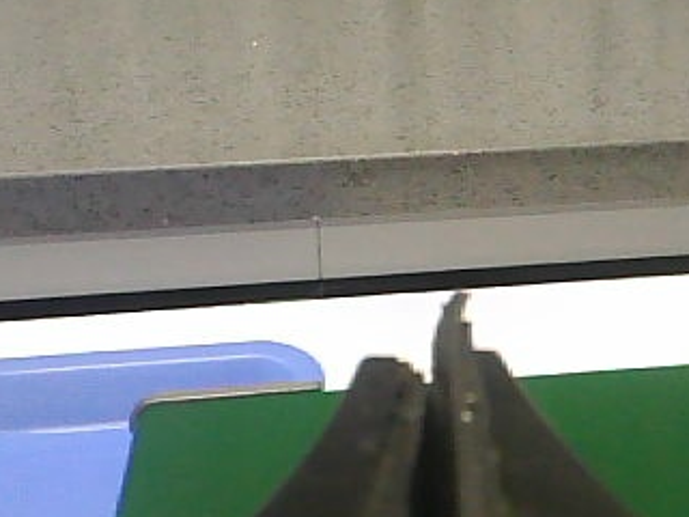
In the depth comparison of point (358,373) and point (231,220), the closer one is point (358,373).
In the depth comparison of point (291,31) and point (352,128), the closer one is point (352,128).
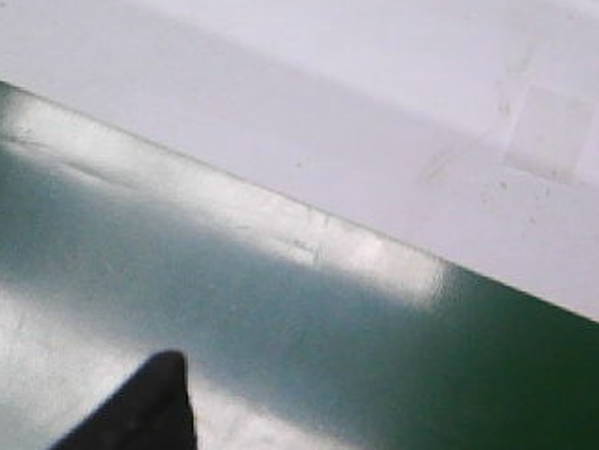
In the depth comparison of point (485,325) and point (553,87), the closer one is point (485,325).
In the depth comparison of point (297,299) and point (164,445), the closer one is point (164,445).
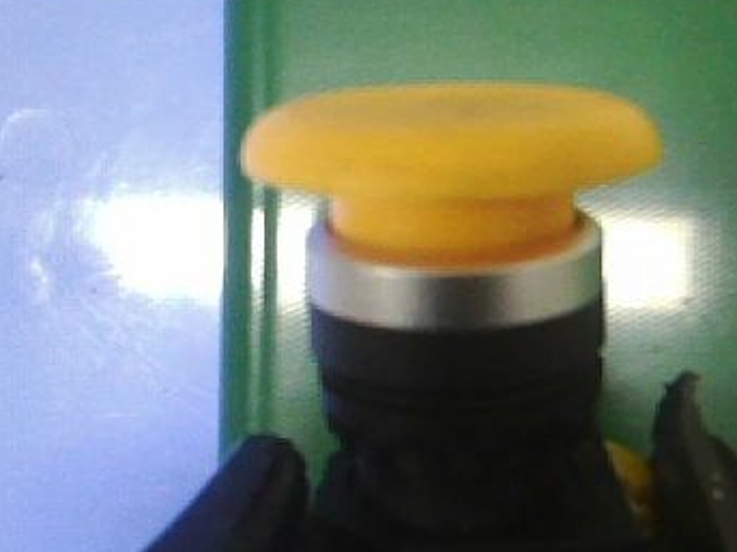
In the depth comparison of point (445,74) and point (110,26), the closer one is point (445,74).
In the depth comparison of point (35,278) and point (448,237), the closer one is point (448,237).
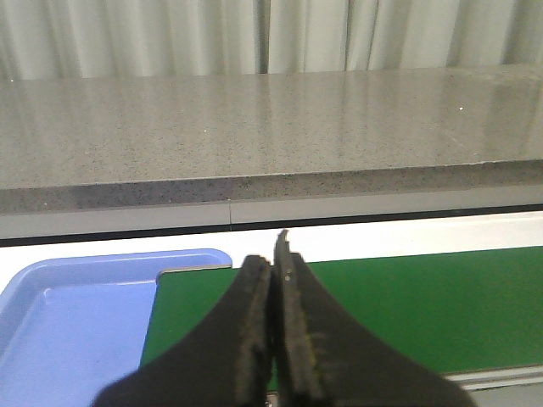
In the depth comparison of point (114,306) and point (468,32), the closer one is point (114,306).
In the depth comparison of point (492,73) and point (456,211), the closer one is point (456,211).
